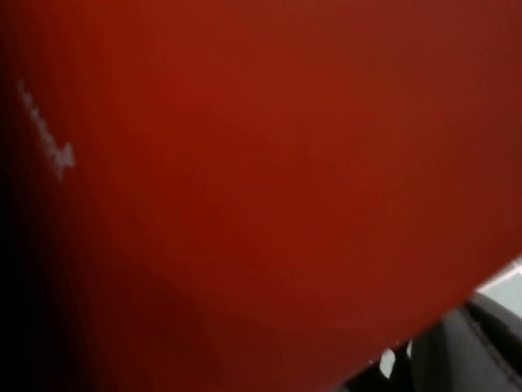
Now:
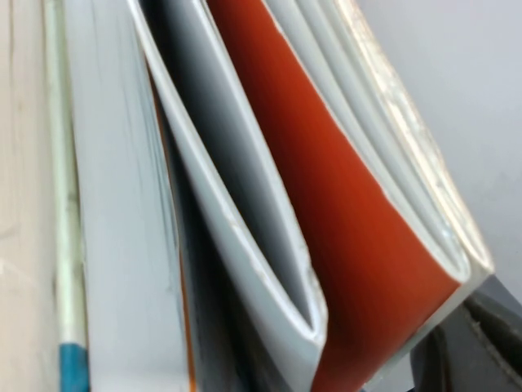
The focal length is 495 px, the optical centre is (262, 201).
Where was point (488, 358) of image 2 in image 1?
on the gripper
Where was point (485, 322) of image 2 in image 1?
on the gripper
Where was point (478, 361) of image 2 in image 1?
on the gripper
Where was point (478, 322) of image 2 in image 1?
on the gripper
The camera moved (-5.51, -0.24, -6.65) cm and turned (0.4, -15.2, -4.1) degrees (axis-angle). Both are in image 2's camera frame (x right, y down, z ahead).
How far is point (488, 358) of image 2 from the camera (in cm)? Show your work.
Match in image 1: it moves with the camera, so can't triangulate
Depth: about 8.3 cm
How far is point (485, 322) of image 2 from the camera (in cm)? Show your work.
Match in image 1: it moves with the camera, so can't triangulate
Depth: about 9.6 cm
